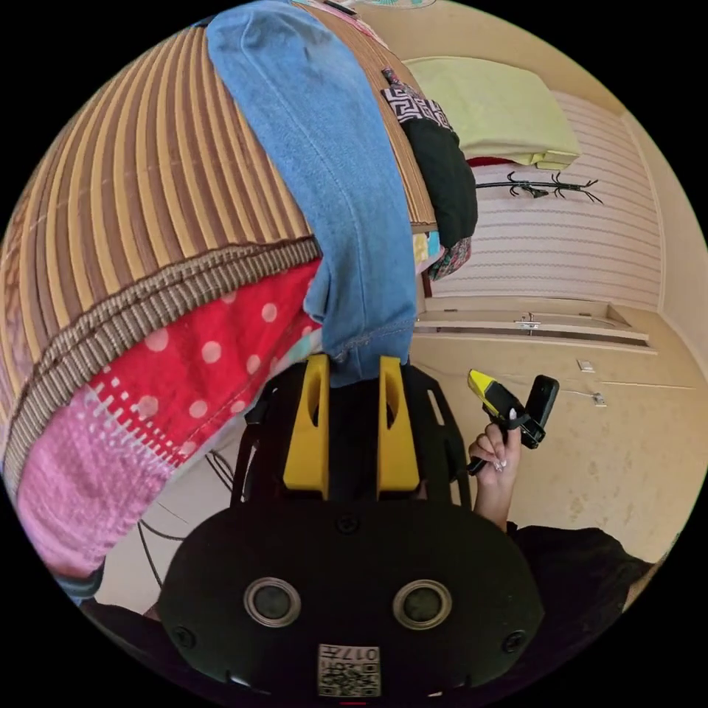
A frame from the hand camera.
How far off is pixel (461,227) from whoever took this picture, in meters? 0.448 m
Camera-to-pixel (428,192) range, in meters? 0.381 m
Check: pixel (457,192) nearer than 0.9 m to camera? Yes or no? yes
